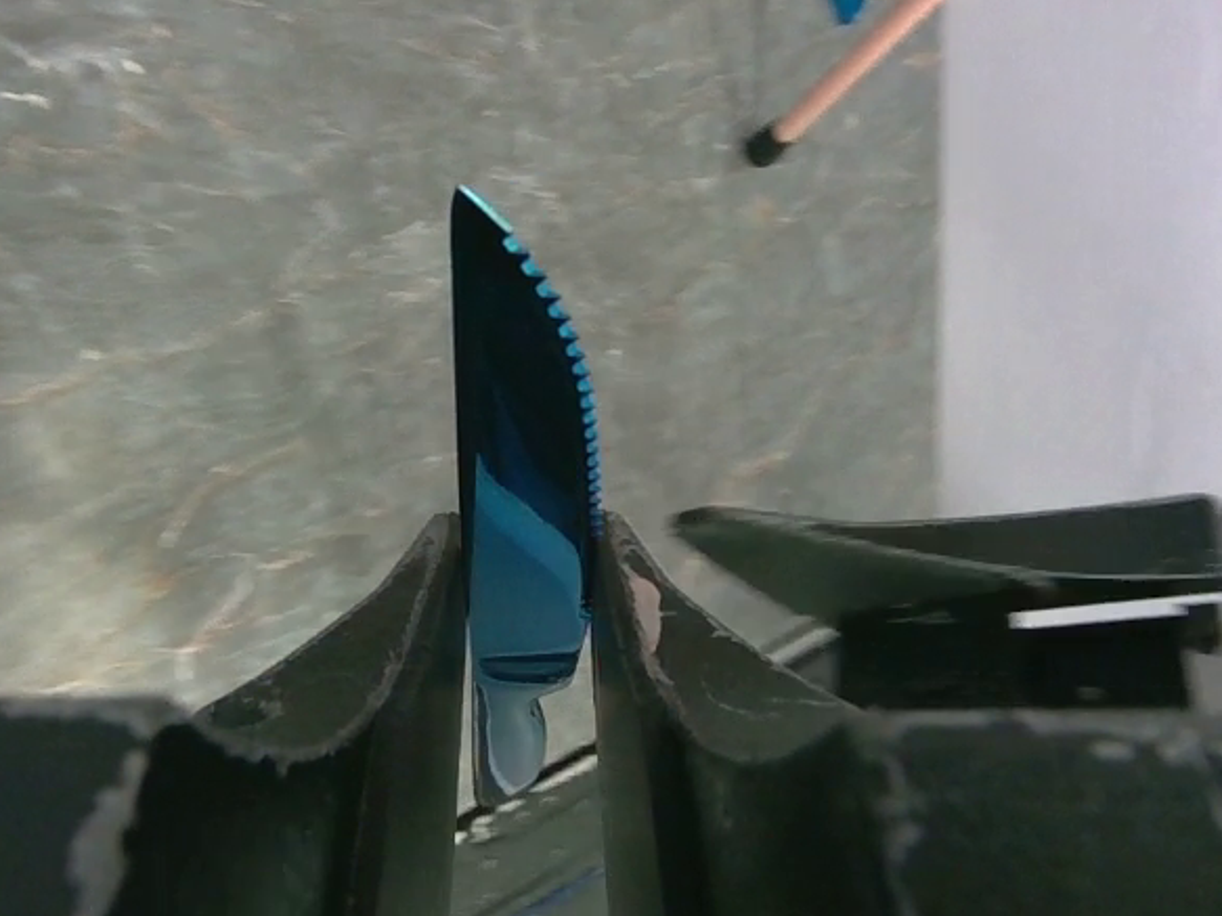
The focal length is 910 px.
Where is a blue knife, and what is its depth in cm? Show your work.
Pixel: (529, 434)
Opposite edges: (459, 497), (597, 492)
Apparent size = sqrt((597 - 459)^2 + (497 - 492)^2) = 138 px
True size: about 2.0 cm
Distance from the camera = focal length * true size / apparent size = 910 * 2.0 / 138 = 13.2 cm
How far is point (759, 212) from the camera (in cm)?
52.6
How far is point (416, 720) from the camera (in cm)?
8.3
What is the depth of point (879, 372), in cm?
64.7
